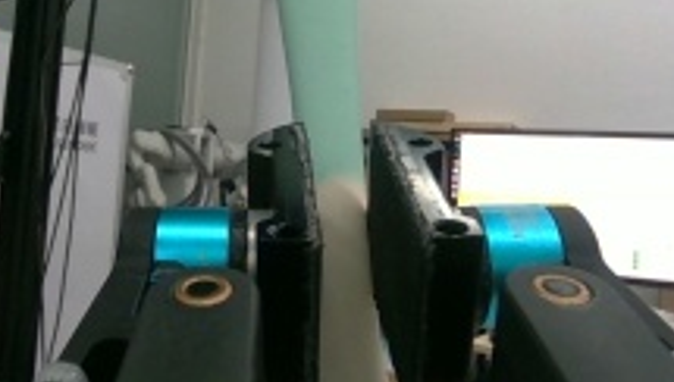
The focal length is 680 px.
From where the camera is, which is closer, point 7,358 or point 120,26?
point 7,358

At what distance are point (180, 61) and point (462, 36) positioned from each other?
141.4 centimetres

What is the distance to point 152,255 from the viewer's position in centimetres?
8.0

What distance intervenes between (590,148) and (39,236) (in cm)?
127.2

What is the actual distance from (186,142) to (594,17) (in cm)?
180.4

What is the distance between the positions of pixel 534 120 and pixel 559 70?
0.232 meters

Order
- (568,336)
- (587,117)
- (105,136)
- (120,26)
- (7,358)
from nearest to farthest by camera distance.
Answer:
1. (568,336)
2. (7,358)
3. (105,136)
4. (587,117)
5. (120,26)

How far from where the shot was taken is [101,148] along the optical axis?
7.711 ft

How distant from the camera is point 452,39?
10.395 feet

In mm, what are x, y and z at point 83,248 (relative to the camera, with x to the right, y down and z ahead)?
(-879, 201, 2294)

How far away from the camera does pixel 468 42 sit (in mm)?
3132

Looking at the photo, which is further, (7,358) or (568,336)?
(7,358)

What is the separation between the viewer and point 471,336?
0.081 meters

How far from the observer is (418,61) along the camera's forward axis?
10.630ft

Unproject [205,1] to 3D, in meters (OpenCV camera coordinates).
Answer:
(-0.686, -0.985, 3.450)

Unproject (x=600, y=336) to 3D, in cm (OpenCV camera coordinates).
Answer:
(2.3, 1.3, 6.4)

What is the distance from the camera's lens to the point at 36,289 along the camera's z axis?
137.1cm

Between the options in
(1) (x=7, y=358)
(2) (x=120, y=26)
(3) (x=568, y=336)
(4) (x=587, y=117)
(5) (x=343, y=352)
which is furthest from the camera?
(2) (x=120, y=26)

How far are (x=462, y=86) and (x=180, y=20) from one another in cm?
146.7

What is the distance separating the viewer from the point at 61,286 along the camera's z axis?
2167 millimetres

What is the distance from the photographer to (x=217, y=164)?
3090mm

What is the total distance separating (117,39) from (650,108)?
232.2 centimetres

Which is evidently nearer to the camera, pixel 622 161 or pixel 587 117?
pixel 622 161
